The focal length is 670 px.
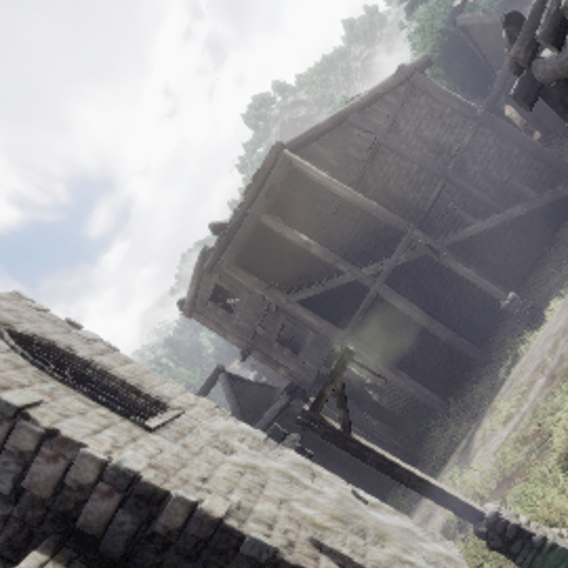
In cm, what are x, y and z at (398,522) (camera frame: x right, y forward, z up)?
(247, 1383, -517)

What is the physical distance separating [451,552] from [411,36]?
29.2m

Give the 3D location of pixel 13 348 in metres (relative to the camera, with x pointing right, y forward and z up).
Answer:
(-4.29, 12.02, -1.16)

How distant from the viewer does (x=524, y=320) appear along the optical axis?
21.5 meters

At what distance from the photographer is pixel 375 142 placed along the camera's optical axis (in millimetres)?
26972

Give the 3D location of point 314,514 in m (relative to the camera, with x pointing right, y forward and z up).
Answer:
(0.53, 11.51, -4.07)

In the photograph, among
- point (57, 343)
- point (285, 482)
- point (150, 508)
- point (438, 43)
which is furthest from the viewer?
point (438, 43)

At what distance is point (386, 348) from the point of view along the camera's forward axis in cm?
2700

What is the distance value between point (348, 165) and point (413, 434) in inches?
430

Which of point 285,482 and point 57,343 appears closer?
point 285,482

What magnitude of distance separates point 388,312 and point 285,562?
18523 millimetres

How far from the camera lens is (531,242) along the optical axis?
25.9 metres

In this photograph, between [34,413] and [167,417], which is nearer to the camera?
[34,413]

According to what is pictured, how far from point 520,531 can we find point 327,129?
1972 cm

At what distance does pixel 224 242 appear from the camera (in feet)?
84.2

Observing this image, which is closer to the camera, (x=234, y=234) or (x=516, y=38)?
(x=516, y=38)

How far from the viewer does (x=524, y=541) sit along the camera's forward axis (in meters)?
10.2

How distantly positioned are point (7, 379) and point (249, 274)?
15.6 metres

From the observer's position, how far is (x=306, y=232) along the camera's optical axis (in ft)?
90.5

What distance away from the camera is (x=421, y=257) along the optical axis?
26.6m

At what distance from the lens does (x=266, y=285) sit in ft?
84.4

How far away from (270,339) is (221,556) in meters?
16.6

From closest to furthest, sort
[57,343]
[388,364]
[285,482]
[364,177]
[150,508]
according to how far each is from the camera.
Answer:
[150,508], [285,482], [57,343], [388,364], [364,177]
